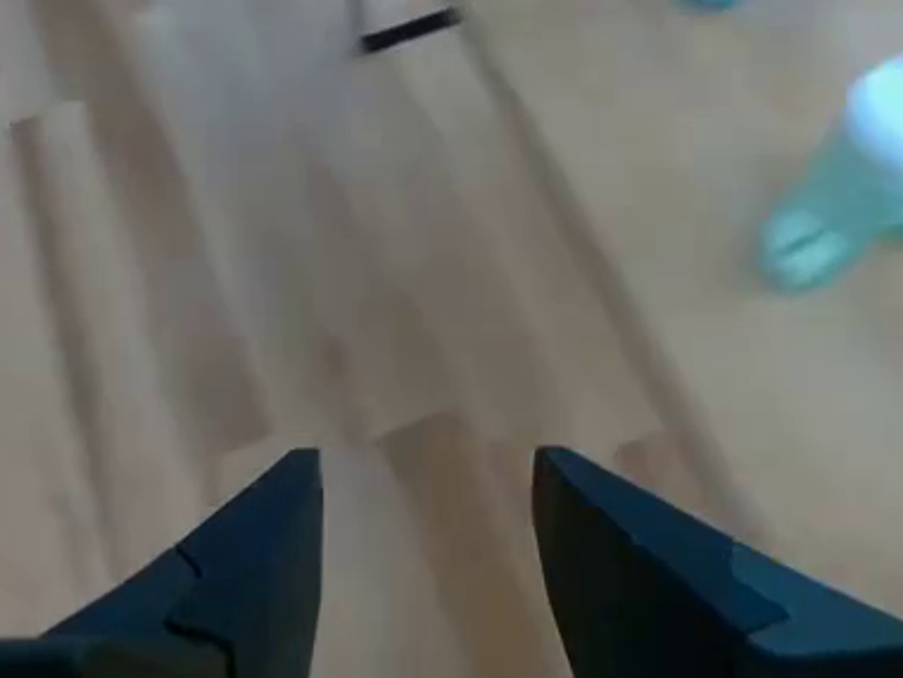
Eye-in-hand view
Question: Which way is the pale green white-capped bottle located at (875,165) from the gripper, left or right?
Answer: right

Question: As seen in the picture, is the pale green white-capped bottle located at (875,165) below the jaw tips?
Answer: no

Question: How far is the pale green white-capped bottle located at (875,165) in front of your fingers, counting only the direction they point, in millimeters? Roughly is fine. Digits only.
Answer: 66

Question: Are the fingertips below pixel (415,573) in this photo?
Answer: no

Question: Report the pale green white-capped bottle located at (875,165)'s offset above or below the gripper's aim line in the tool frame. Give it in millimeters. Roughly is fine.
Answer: up: 35

